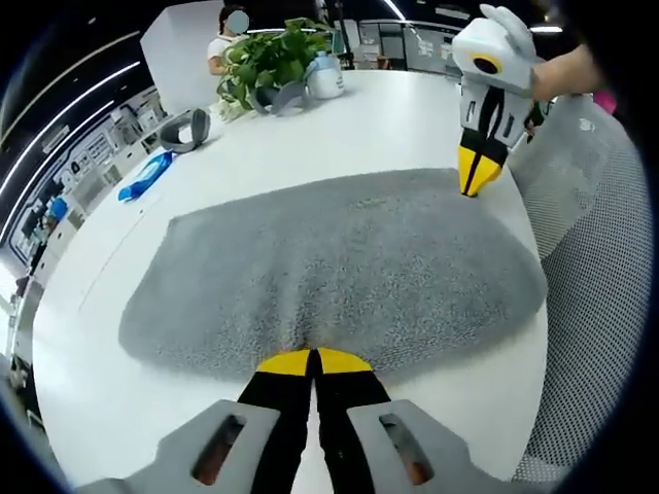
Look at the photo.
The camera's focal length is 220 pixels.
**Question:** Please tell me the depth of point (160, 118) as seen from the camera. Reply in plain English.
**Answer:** Maybe 2160 mm.

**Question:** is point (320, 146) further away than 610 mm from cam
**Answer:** no

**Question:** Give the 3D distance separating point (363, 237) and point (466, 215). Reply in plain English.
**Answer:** They're about 108 mm apart.

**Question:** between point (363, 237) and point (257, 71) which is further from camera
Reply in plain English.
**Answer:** Point (257, 71) is deeper.

